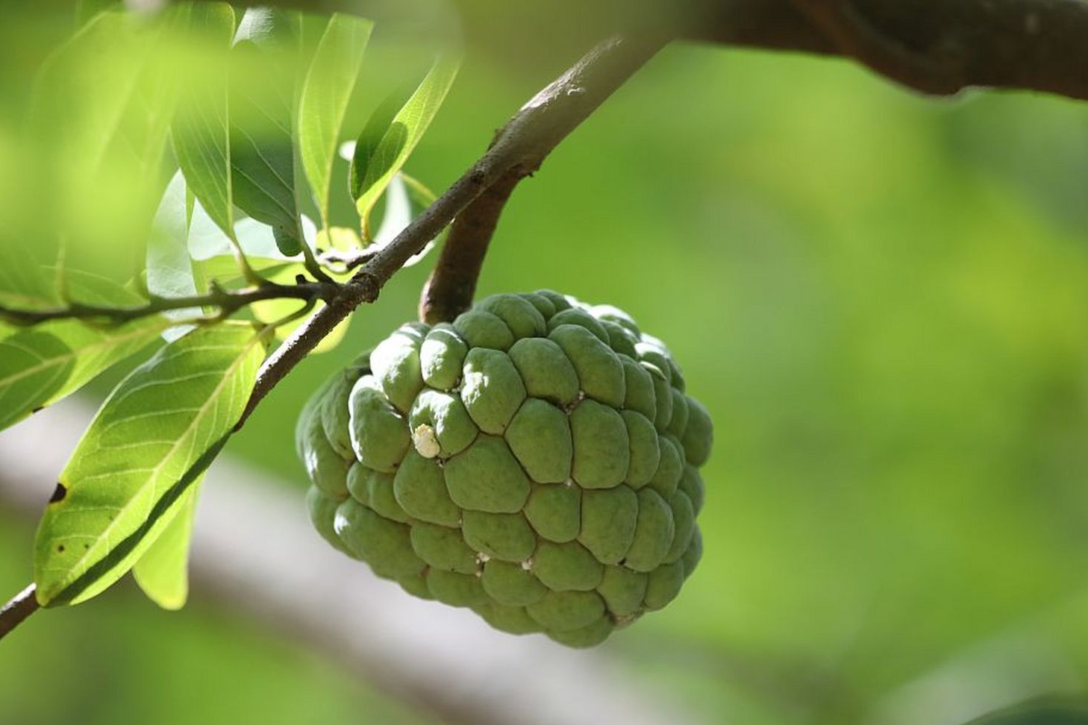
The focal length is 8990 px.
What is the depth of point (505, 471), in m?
1.574
